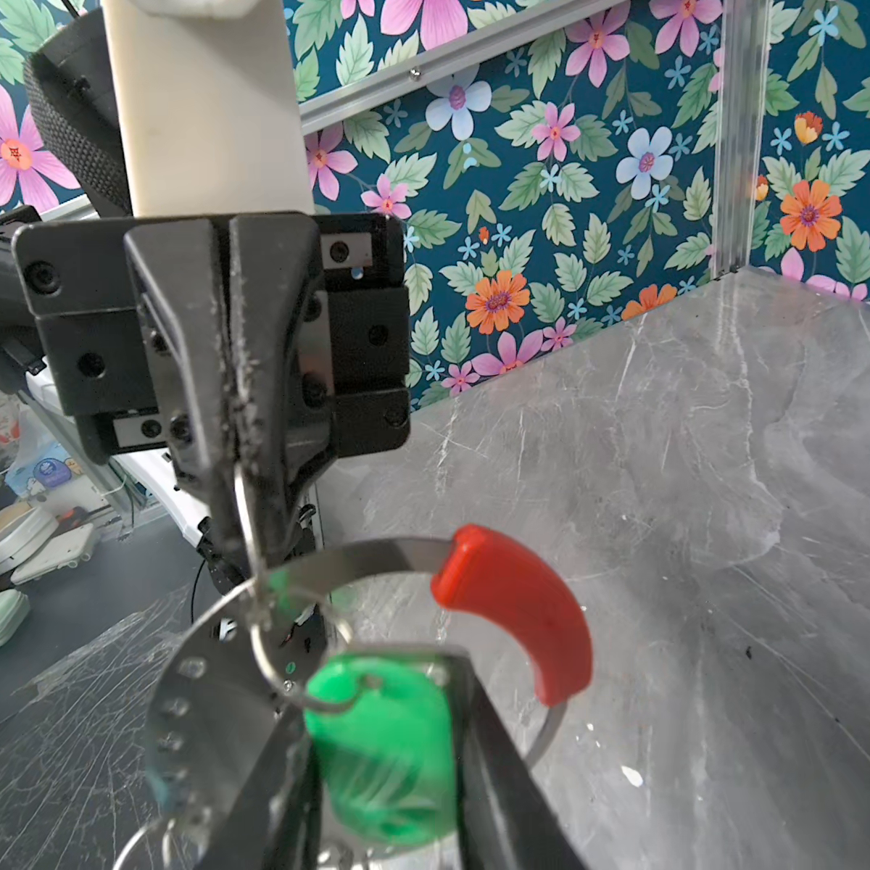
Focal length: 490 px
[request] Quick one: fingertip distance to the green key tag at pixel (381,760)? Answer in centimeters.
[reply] 1.7 centimeters
